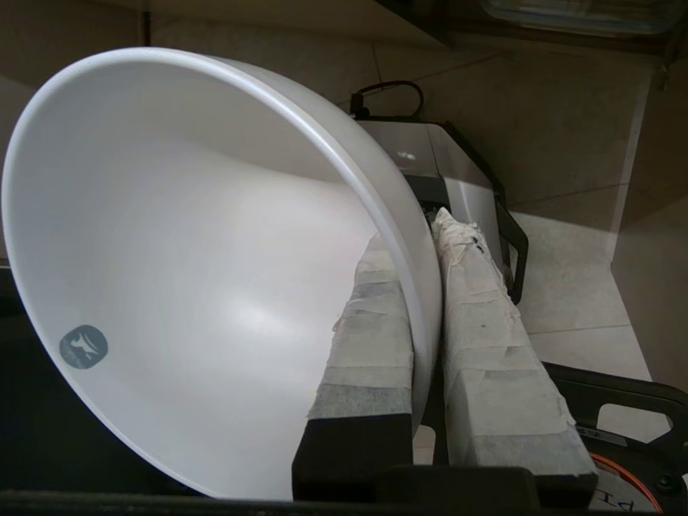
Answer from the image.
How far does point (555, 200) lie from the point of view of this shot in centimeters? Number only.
101.5

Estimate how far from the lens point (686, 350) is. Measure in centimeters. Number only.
46.8

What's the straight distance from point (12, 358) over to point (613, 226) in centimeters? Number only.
105.7

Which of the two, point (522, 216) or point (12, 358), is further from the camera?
point (522, 216)

